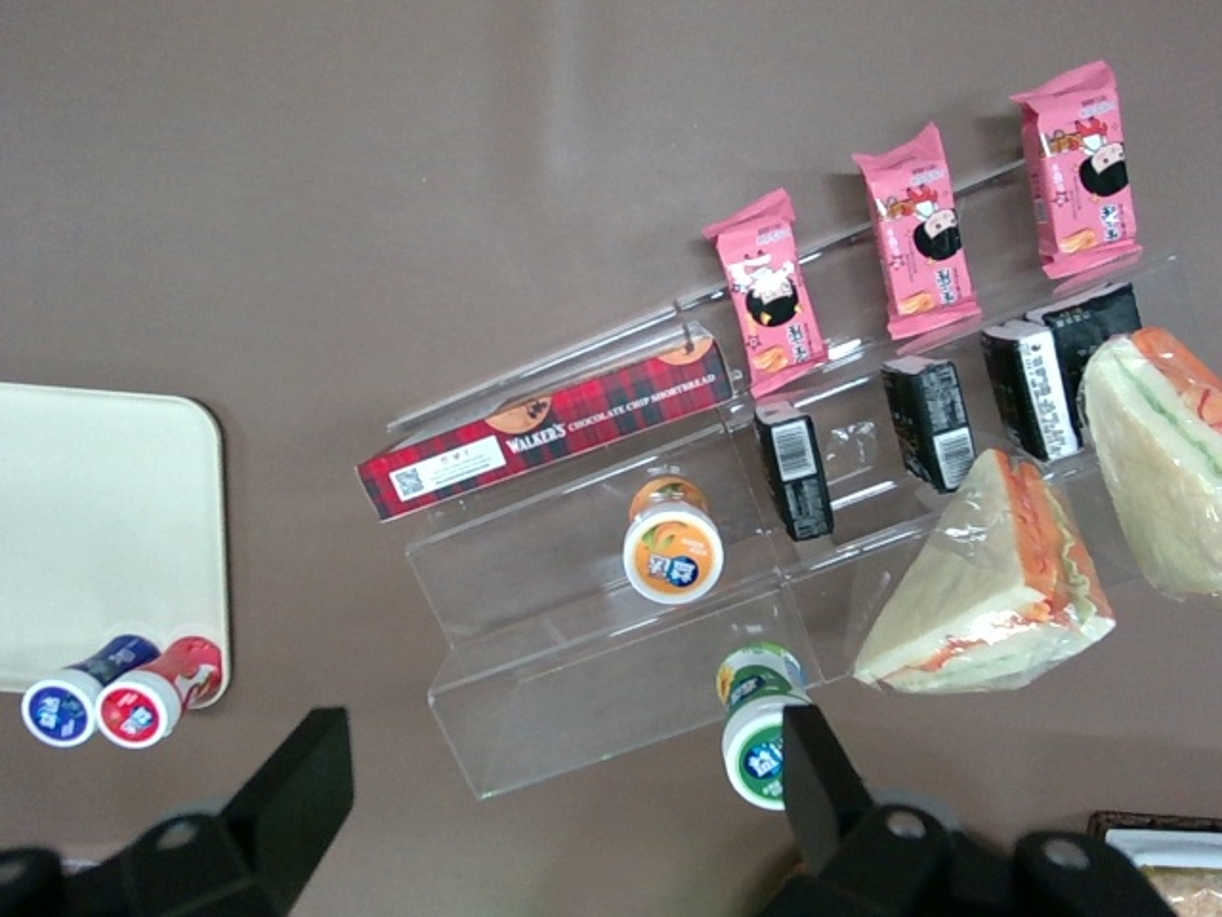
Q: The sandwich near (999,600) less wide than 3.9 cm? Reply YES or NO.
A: NO
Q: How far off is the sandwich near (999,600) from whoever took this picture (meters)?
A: approx. 0.322 m
